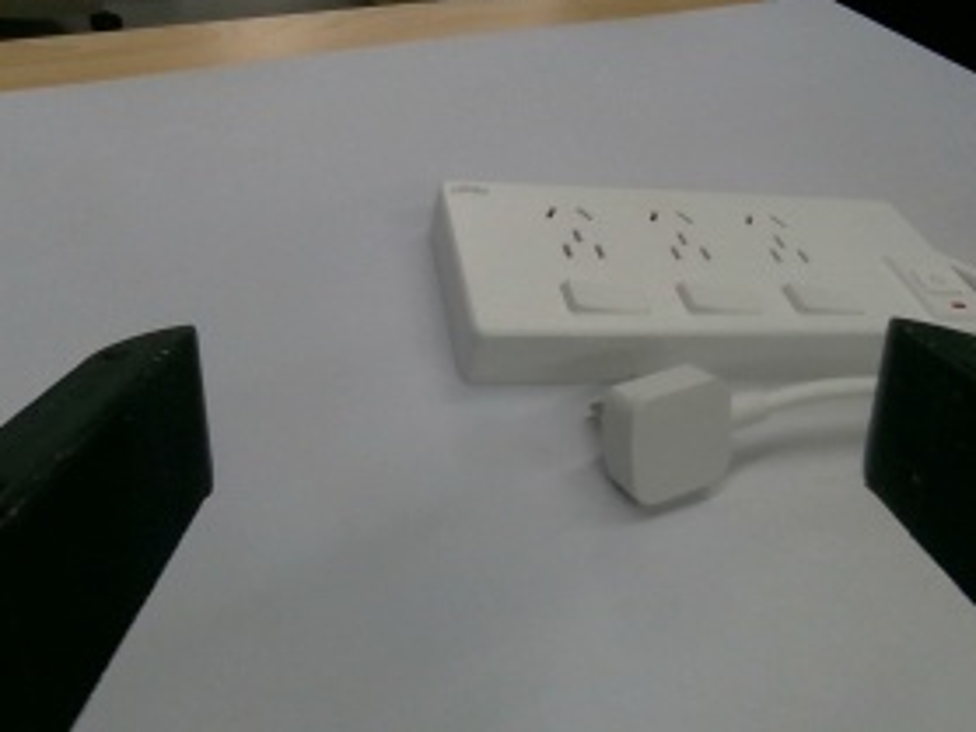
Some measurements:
From the image, the width of the plug near (666, 411) is estimated at 4cm.
